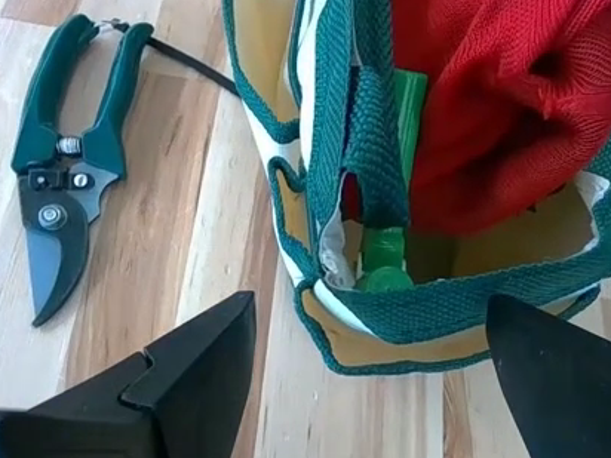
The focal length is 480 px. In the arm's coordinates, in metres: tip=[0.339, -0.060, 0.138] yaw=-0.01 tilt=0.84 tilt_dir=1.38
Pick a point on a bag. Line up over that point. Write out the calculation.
Bag: at (564, 243)
Spot straight below the gripper: (372, 321)
Gap right in the picture: about 0.061 m
Gap up in the picture: about 0.030 m
Picture right, in the arm's axes = (cos(yaw), sin(yaw)) = (cos(-0.01), sin(-0.01)) = (1.000, -0.010)
Picture up, in the arm's axes = (-sin(yaw), cos(yaw)) = (0.010, 1.000)
Move = gap right * picture right + gap up * picture up = 0.061 * (1.000, -0.010) + 0.030 * (0.010, 1.000) = (0.061, 0.029) m
New position = tip + move = (0.339, -0.060) + (0.061, 0.029) = (0.400, -0.031) m
Distance to move = sqrt(0.061^2 + 0.029^2) = 0.068 m
Lined up before the move (within 0.02 m)? 0.068 >= 0.02, so no
